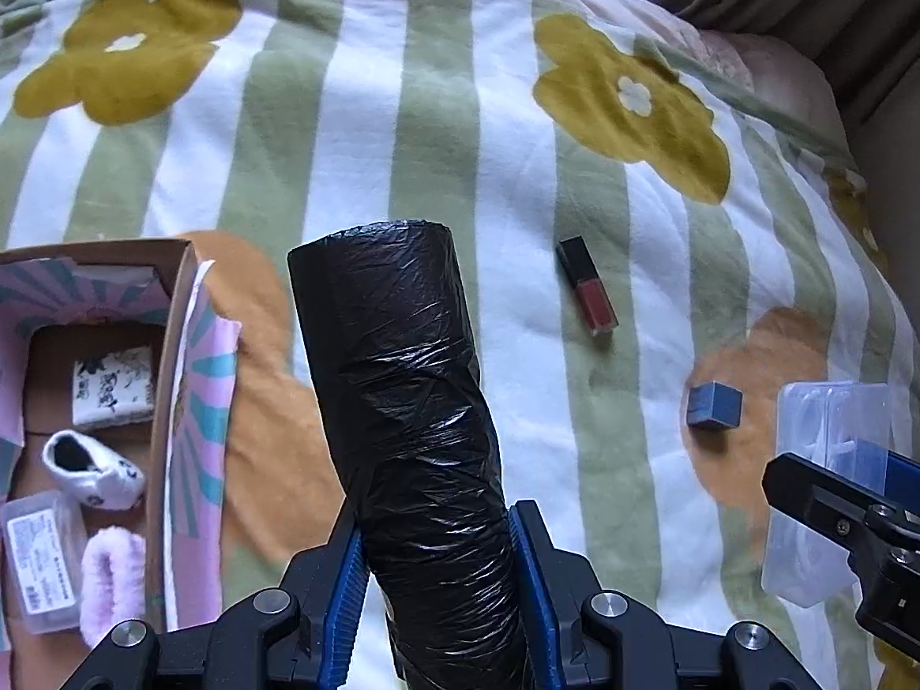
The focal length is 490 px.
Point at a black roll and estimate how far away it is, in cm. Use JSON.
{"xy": [382, 311], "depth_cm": 10.1}
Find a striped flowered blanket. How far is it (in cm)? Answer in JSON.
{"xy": [259, 93], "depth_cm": 34.6}
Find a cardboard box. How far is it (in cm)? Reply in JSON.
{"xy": [35, 311], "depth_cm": 25.9}
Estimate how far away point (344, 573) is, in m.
0.09
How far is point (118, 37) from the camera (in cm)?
34.2
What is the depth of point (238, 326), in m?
0.31
